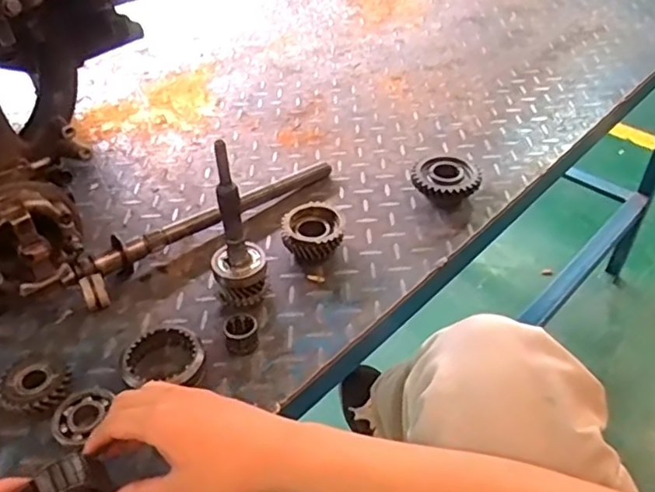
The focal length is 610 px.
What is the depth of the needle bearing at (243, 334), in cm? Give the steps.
Edge pixels: (241, 313), (240, 355)
Real span ≈ 3.9 cm
Apparent span = √((241 - 240)² + (355 - 313)²) = 42 px
Depth = focal length · real span / apparent span = 610 · 3.9 / 42 = 56.6 cm
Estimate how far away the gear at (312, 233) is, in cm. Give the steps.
Edge pixels: (281, 233), (343, 233)
Real span ≈ 6.7 cm
Apparent span = 343 - 281 = 62 px
Depth = focal length · real span / apparent span = 610 · 6.7 / 62 = 65.9 cm
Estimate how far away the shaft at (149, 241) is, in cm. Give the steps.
Edge pixels: (21, 294), (331, 168)
Real span ≈ 36.5 cm
Apparent span = √((331 - 21)² + (294 - 168)²) = 335 px
Depth = focal length · real span / apparent span = 610 · 36.5 / 335 = 66.5 cm
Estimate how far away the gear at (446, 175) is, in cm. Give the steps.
Edge pixels: (410, 177), (482, 177)
Real span ≈ 8.4 cm
Apparent span = 482 - 410 = 72 px
Depth = focal length · real span / apparent span = 610 · 8.4 / 72 = 71.2 cm
